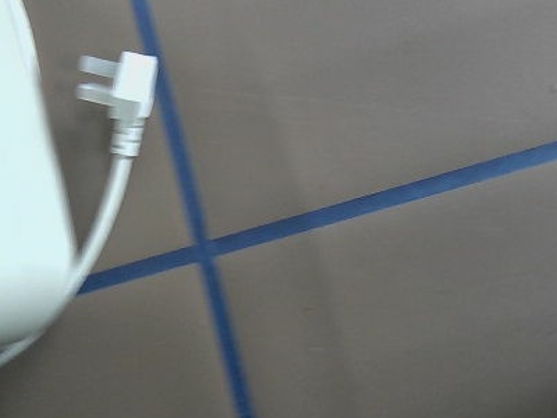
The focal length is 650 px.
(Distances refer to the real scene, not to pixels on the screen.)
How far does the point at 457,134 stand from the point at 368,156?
45mm

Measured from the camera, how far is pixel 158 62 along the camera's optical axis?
0.314 m

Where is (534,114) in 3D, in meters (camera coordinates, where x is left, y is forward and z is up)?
(-0.124, 0.320, 0.045)

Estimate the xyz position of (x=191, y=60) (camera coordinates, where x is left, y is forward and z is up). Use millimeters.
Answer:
(42, 314, 72)

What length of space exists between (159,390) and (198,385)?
1.9cm

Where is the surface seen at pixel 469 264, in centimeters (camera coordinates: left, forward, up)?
(-9.1, 31.0, -2.6)

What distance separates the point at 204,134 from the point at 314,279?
8.7 cm

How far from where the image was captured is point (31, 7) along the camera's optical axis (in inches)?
12.36

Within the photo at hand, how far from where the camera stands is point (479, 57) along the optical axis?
1.054 ft

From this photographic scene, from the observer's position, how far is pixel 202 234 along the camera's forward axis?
310 mm

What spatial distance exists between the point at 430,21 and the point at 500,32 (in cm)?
3.4

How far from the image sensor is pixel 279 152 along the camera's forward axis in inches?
12.24

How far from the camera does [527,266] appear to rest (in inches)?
12.31

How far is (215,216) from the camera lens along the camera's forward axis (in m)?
0.310

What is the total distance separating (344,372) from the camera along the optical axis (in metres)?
0.305

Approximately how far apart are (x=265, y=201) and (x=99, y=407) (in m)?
0.127

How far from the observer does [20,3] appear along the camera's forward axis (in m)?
0.317

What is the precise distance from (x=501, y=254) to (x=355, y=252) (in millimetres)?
70
